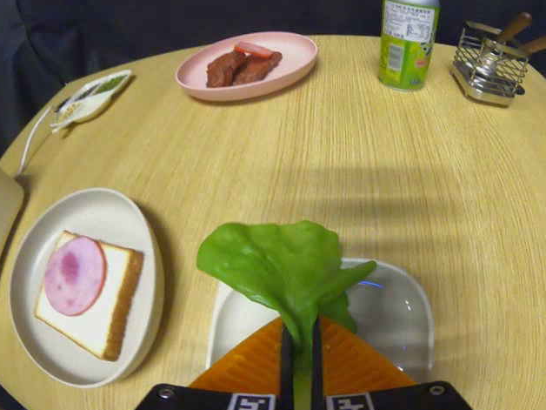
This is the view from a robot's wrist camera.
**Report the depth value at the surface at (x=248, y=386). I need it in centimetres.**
Approx. 8.0 centimeters

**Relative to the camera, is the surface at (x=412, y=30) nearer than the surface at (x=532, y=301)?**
No

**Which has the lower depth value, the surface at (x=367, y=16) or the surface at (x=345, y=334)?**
The surface at (x=345, y=334)

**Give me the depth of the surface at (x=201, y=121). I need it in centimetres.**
Approx. 32.1 centimeters

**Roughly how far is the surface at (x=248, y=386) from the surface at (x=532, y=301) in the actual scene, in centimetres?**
Approx. 21.1 centimeters

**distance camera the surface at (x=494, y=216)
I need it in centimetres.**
Approx. 18.5 centimeters

